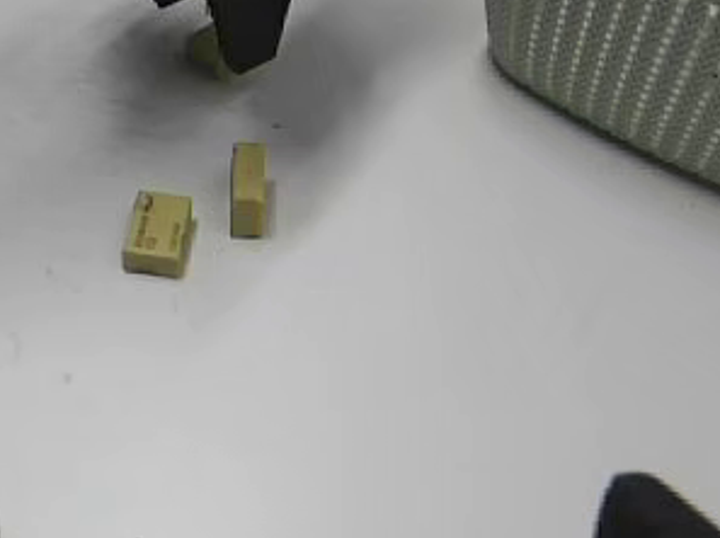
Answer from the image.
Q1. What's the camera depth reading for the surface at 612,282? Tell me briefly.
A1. Maybe 455 mm.

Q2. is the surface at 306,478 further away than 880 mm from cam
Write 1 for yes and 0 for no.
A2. 0

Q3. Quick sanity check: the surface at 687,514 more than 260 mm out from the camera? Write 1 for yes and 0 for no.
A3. 0

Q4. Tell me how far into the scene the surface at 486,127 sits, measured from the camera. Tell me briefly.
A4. Depth: 506 mm.

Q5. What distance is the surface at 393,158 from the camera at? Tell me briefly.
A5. Looks like 486 mm.

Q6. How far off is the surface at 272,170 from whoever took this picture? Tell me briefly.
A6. Roughly 473 mm.

